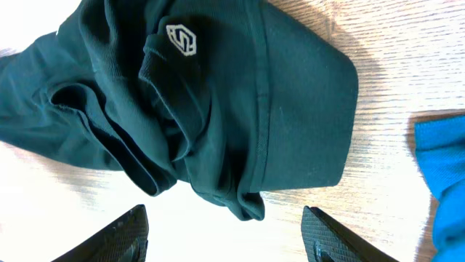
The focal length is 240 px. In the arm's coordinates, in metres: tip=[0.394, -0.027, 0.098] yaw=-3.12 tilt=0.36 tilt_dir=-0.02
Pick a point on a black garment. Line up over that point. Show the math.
Black garment: pixel (100, 105)
Spot straight below the gripper: (268, 142)
Offset right in the picture ≈ -0.154 m
Offset up in the picture ≈ 0.006 m
Picture right, in the arm's axes = (cos(yaw), sin(yaw)) = (cos(-3.12), sin(-3.12)) = (-1.000, -0.022)
Picture up, in the arm's axes = (-sin(yaw), cos(yaw)) = (0.022, -1.000)
Move = offset right × picture right + offset up × picture up = -0.154 × (-1.000, -0.022) + 0.006 × (0.022, -1.000) = (0.154, -0.003) m
Goal = tip + move = (0.394, -0.027) + (0.154, -0.003) = (0.548, -0.030) m
Length of the move = √(0.154² + (-0.003)²) = 0.154 m
Lined up to begin with (within 0.02 m)? 0.154 ≥ 0.02, so no
